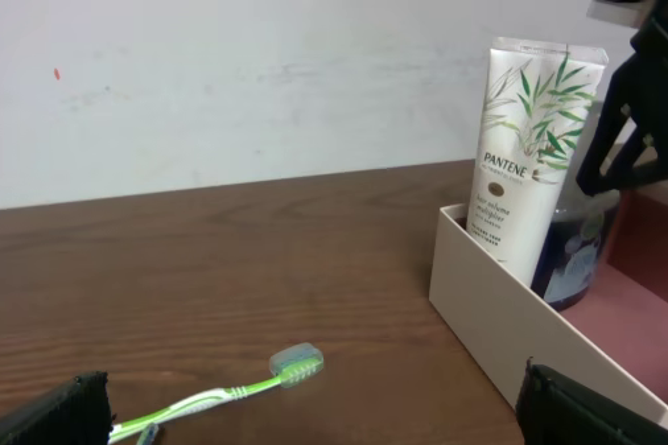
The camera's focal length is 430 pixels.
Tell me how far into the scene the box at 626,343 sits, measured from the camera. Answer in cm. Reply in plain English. About 32.6 cm.
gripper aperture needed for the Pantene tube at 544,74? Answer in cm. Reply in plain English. I'd put it at 5.4 cm.
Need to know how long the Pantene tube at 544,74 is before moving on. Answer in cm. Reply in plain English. Around 13.0 cm, longest side.
